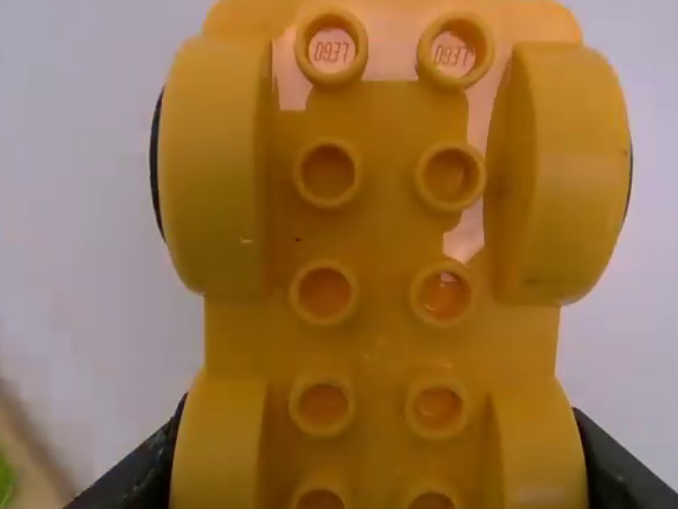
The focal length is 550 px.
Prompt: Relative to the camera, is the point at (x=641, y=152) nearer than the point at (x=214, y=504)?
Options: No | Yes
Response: No

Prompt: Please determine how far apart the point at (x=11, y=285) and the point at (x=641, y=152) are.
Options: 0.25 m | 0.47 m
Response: 0.25 m

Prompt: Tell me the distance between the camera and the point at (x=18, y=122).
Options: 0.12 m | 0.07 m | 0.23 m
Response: 0.23 m

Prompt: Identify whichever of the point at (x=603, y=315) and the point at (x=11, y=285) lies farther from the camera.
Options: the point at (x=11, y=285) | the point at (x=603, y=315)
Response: the point at (x=11, y=285)

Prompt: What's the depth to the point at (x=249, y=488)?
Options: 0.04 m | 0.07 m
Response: 0.07 m

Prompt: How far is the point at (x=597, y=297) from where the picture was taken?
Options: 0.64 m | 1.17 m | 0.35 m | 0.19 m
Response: 0.19 m

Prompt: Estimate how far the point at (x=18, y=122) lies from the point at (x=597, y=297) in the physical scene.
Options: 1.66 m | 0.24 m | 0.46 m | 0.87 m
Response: 0.24 m

